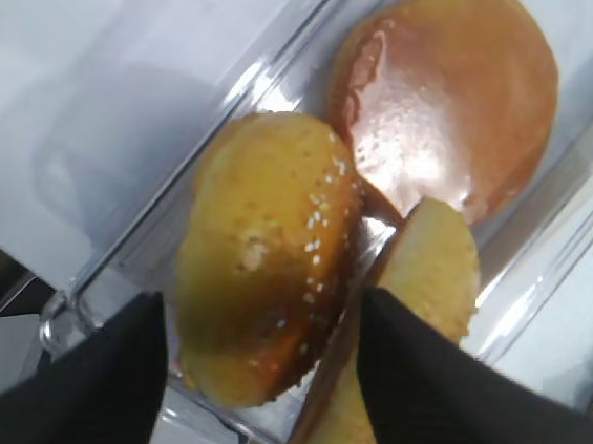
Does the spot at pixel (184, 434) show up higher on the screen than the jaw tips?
No.
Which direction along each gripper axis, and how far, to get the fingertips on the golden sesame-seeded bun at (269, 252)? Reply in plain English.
0.1in right, 0.9in up and 0.2in forward.
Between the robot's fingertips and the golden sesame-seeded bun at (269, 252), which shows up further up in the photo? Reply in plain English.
In the photo, the golden sesame-seeded bun at (269, 252) appears further up.
